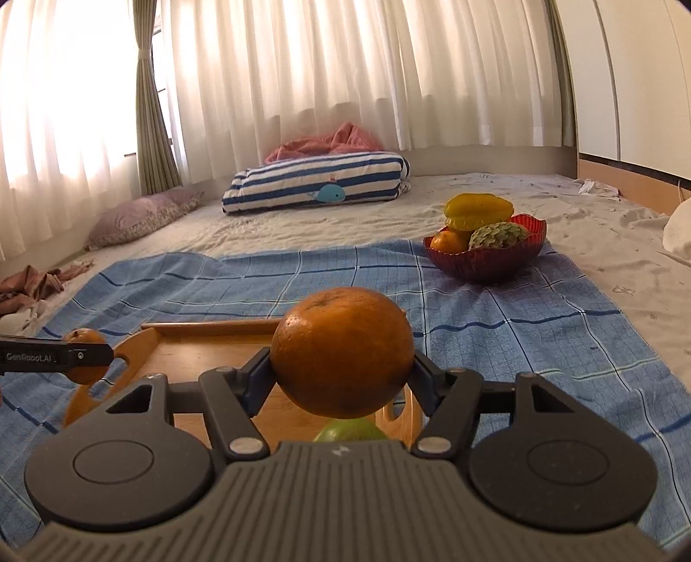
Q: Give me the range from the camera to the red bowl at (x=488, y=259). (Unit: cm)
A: 42.3
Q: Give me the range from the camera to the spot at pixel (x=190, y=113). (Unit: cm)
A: 151.9
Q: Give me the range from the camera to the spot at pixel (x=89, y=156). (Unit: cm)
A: 112.4
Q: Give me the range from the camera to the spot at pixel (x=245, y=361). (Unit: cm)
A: 34.7
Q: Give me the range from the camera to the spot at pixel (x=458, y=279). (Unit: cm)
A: 48.0
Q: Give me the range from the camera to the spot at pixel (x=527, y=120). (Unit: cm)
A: 128.9
